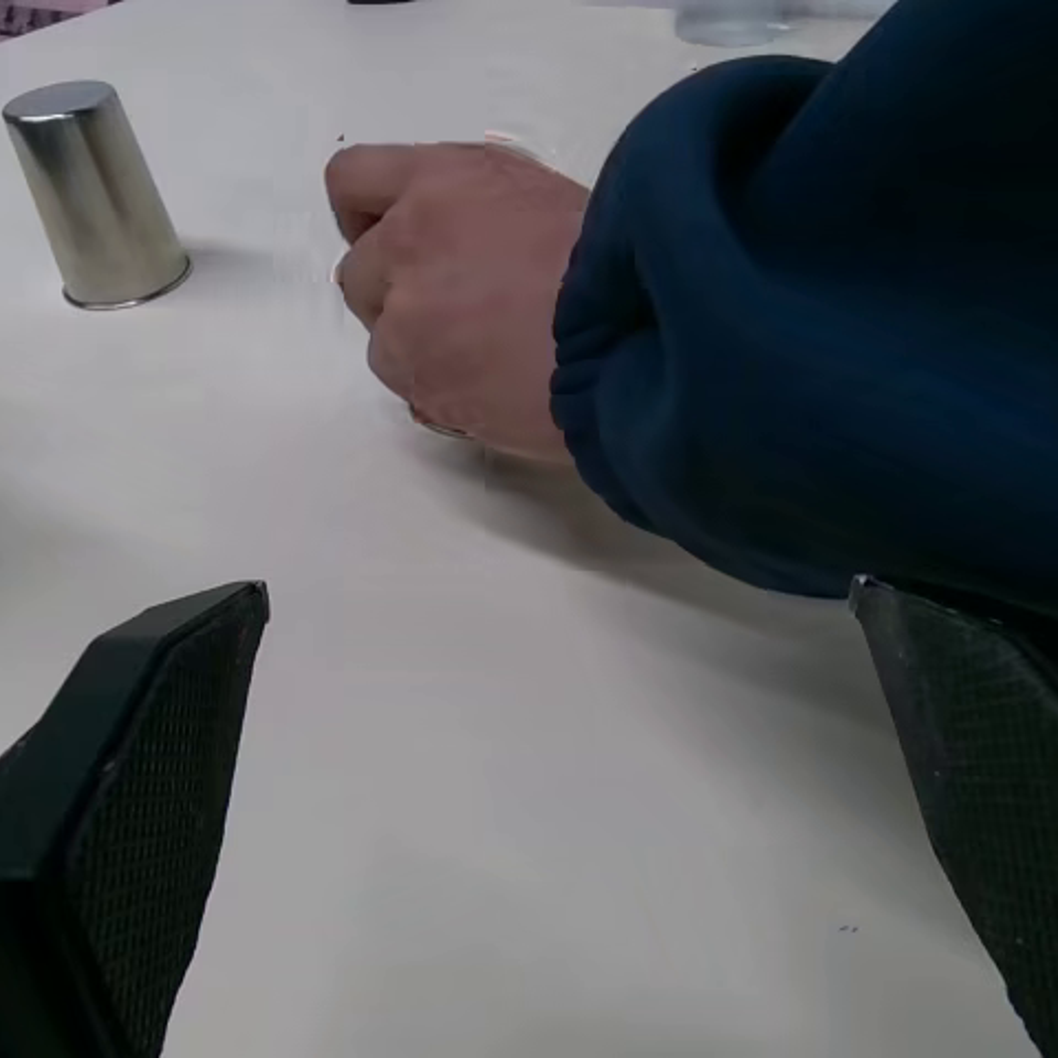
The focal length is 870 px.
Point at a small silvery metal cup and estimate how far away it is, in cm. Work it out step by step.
Pixel: (115, 243)
Endpoints: (38, 213), (151, 174)
Size in pixels = √((151 − 38)² + (213 − 174)²) = 120 px
True size ≈ 4.8 cm
Depth = focal length × true size ÷ size in pixels = 870 × 4.8 ÷ 120 = 34.8 cm
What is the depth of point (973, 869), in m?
0.078
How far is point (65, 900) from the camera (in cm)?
5.7
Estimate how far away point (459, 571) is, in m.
0.240
